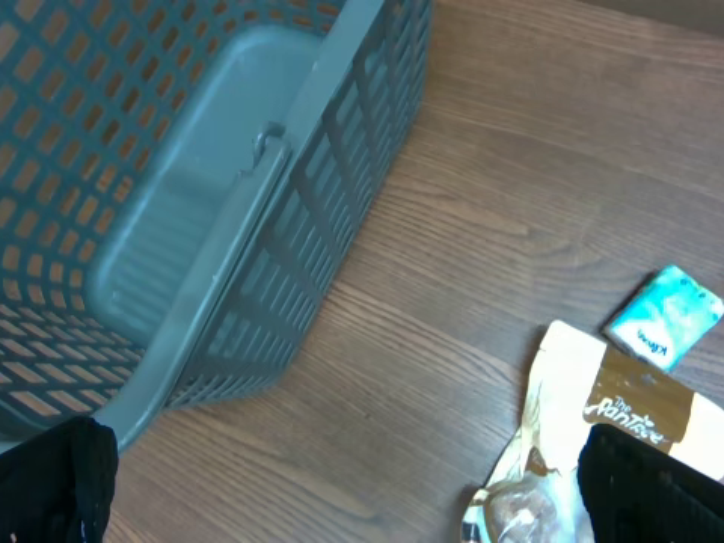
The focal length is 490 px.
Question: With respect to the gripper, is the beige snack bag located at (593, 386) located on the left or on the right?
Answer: The beige snack bag lies to the gripper's right.

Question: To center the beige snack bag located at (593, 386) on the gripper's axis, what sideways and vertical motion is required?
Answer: To line the gripper up with the beige snack bag located at (593, 386) in its own frame, it should move 18.5 centimeters right and 16.1 centimeters down.

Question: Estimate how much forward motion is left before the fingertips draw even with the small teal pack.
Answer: For the fingertips to be even with the small teal pack, the arm must advance 25.6 centimeters.

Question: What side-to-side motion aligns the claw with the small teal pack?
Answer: Relative to the jaws, the side-to-side position of the small teal pack is 25.8 centimeters right.

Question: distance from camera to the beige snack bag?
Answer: Relative to the camera, the beige snack bag sits at a depth of 35.8 centimeters.

